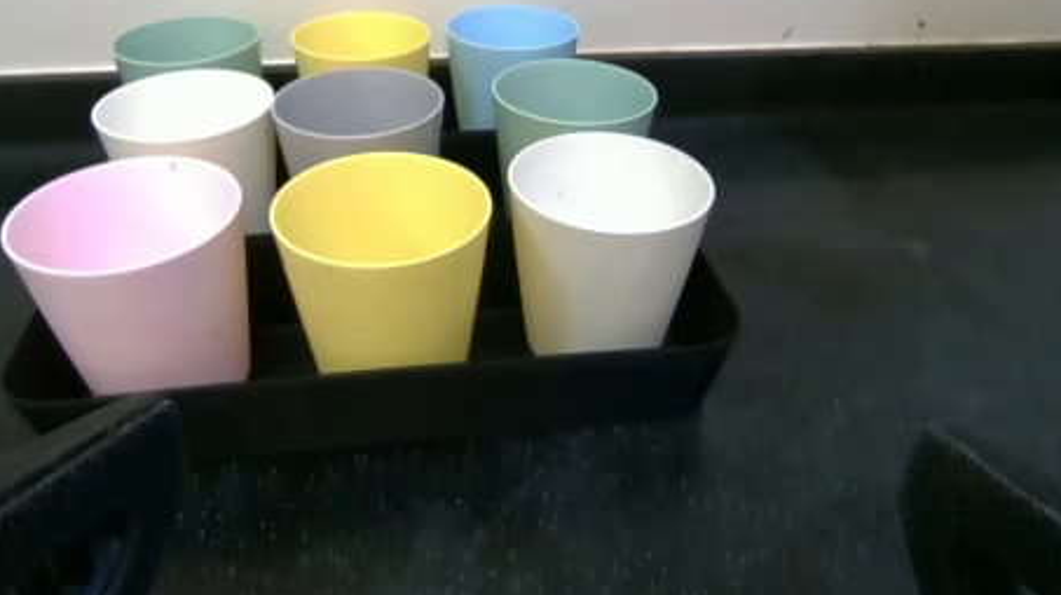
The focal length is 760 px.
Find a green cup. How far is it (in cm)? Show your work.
Position in the image: (558, 94)
Opposite edges: (496, 128), (643, 79)
Size in the image = sqrt((643 - 496)**2 + (128 - 79)**2) = 155 px
True size ~ 7.6 cm
Distance = focal length * true size / size in the image = 760 * 7.6 / 155 = 37.3 cm
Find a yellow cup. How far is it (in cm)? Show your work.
Position in the image: (382, 211)
Opposite edges: (375, 152), (394, 367)
Size in the image = sqrt((394 - 375)**2 + (367 - 152)**2) = 216 px
True size ~ 8.1 cm
Distance = focal length * true size / size in the image = 760 * 8.1 / 216 = 28.5 cm
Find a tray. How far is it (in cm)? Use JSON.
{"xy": [502, 394], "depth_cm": 27.7}
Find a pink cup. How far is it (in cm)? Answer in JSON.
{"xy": [122, 240], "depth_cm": 27.9}
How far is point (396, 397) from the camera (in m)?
0.27
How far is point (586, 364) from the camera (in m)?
0.27
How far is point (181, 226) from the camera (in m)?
0.28
